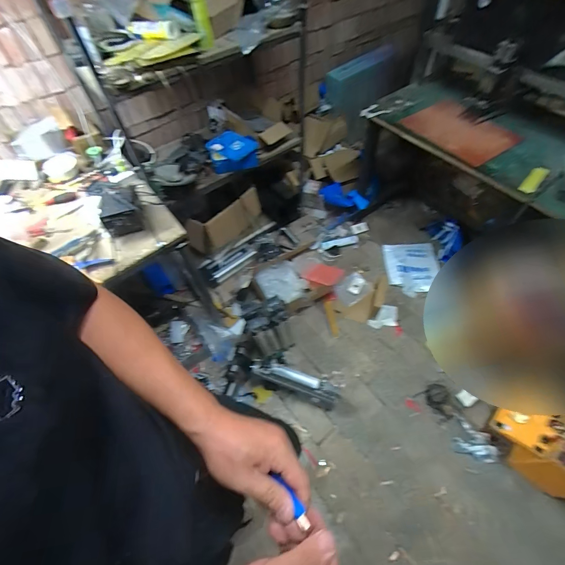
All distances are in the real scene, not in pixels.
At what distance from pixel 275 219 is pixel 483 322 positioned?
1166 millimetres

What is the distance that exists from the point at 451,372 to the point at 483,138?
97.8 centimetres

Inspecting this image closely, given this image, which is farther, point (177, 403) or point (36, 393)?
point (177, 403)

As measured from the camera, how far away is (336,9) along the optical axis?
1490 mm

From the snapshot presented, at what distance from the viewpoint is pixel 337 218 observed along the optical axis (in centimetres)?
185.9

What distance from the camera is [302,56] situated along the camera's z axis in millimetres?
1563

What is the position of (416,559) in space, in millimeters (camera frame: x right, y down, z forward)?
(467, 963, 1064)

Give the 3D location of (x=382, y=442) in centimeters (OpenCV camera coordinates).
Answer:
(41.4, 66.1, 126.7)

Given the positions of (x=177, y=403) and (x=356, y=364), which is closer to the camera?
(x=177, y=403)

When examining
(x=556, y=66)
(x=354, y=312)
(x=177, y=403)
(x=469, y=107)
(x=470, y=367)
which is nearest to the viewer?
(x=177, y=403)

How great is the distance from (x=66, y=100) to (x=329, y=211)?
1.325 metres

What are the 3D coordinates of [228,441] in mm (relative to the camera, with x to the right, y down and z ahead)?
(-60, 176, 338)

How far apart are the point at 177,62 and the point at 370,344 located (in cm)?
135.6

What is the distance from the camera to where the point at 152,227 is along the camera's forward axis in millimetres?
1009

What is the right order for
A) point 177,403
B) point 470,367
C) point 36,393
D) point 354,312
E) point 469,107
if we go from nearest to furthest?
point 36,393
point 177,403
point 469,107
point 470,367
point 354,312

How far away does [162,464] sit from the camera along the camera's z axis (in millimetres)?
312

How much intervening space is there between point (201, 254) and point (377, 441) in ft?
3.978

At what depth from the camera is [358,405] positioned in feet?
4.397

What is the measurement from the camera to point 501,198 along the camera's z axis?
5.821 feet

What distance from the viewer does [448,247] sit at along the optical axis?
1729 millimetres

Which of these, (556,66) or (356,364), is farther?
(356,364)

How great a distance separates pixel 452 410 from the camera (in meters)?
1.263

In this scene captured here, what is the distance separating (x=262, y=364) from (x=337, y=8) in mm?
1730
